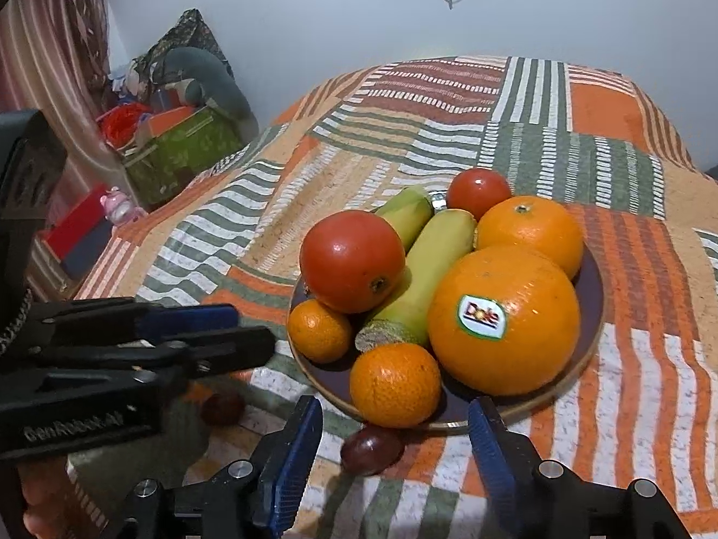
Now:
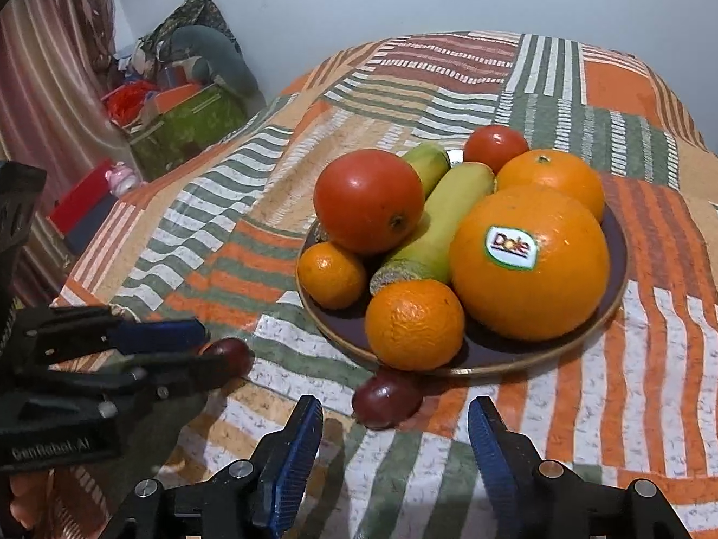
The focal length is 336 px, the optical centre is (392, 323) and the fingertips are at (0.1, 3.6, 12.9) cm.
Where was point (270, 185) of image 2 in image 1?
[260, 229]
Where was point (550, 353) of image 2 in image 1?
[524, 405]
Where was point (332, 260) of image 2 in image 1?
[319, 320]
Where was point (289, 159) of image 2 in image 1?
[279, 201]
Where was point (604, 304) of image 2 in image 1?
[577, 355]
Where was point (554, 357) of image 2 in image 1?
[528, 408]
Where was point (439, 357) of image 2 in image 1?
[417, 417]
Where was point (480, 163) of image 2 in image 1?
[462, 210]
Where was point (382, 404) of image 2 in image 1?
[367, 455]
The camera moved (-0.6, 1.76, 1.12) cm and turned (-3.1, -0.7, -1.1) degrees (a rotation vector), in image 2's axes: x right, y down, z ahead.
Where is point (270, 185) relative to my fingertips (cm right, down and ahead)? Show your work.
Same point in image 1: (260, 229)
Lens distortion: too large to triangulate
Depth by eye ≈ 24.5 cm
Right of the camera ≈ -10.0 cm
Down from the camera ≈ -11.3 cm
Offset = (right, down, depth) - fingertips = (-10.0, -11.3, 24.5) - (0.1, 3.6, 12.9) = (-10.1, -14.9, 11.6) cm
Between the fingers? no
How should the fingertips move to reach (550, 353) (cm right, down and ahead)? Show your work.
Same point in image 1: (524, 405)
Lens distortion: too large to triangulate
Depth by eye ≈ 12.1 cm
Right of the camera ≈ 6.2 cm
Down from the camera ≈ 1.2 cm
Offset = (right, down, depth) - fingertips = (6.2, 1.2, 12.1) - (0.1, 3.6, 12.9) = (6.1, -2.4, -0.8) cm
Between the fingers? no
